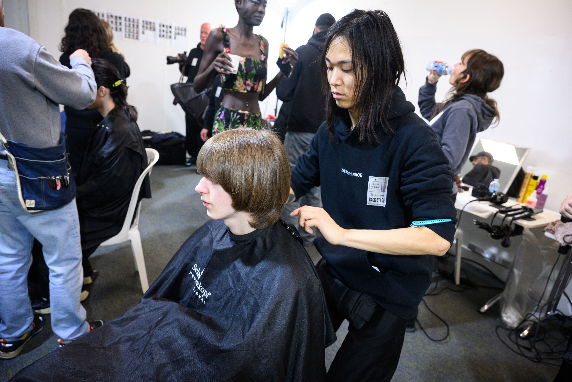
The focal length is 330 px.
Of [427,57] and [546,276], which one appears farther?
[427,57]

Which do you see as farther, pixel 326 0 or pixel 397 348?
pixel 326 0

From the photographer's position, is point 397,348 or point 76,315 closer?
point 397,348

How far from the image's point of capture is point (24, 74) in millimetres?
1060

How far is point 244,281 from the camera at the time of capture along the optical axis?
101cm

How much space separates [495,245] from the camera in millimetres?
2672

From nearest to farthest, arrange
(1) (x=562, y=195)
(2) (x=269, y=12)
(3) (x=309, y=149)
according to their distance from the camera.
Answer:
(3) (x=309, y=149)
(1) (x=562, y=195)
(2) (x=269, y=12)

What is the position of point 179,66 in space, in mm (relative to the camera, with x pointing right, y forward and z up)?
(-1331, 4172, 1562)

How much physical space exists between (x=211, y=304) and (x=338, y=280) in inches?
16.3

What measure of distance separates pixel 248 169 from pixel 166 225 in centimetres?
217

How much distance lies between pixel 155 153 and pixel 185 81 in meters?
3.09

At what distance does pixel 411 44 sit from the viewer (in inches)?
124

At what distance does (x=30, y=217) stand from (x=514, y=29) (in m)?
3.20

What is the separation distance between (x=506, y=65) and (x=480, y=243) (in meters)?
1.42

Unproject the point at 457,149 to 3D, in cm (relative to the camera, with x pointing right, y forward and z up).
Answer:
(88, 171, 21)

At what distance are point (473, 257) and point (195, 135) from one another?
345cm

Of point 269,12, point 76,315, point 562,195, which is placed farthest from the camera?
point 269,12

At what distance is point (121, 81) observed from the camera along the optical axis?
178cm

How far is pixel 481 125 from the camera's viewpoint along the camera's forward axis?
71.8 inches

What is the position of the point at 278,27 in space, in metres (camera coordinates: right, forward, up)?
(-0.11, 5.08, 2.50)

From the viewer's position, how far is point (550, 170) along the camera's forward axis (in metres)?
2.37

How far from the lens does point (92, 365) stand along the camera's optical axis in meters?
0.82

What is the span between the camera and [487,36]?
2613 mm
